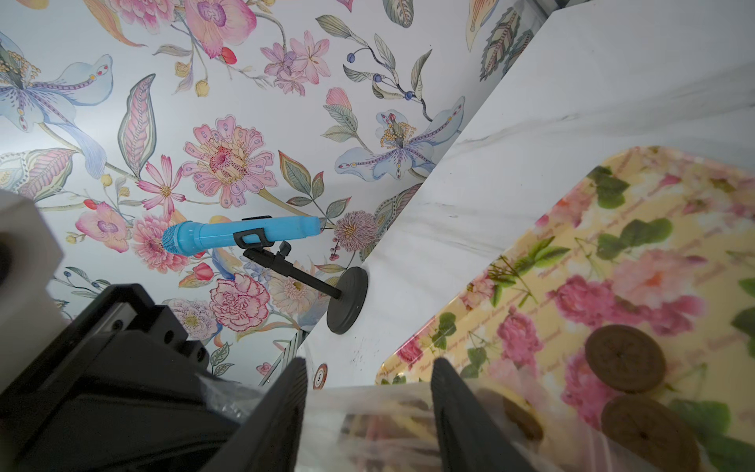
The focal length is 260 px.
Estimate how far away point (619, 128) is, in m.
0.195
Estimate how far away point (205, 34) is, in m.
0.371
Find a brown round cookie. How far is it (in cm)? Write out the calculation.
Location: (622, 353)
Edge pixels: (608, 385), (643, 332)
Span in the image = sqrt((643 - 608)**2 + (385 - 332)**2) = 64 px
Physical span ~ 3.0 cm
Distance from the camera = focal length * physical span / span in the image = 260 * 3.0 / 64 = 12.2 cm
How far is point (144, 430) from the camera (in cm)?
8.9
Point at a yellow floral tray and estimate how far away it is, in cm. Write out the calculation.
Location: (638, 253)
Edge pixels: (568, 411), (636, 147)
Span in the image = sqrt((636 - 568)**2 + (411 - 147)**2) = 273 px
Physical span ~ 15.3 cm
Distance from the camera = focal length * physical span / span in the image = 260 * 15.3 / 273 = 14.6 cm
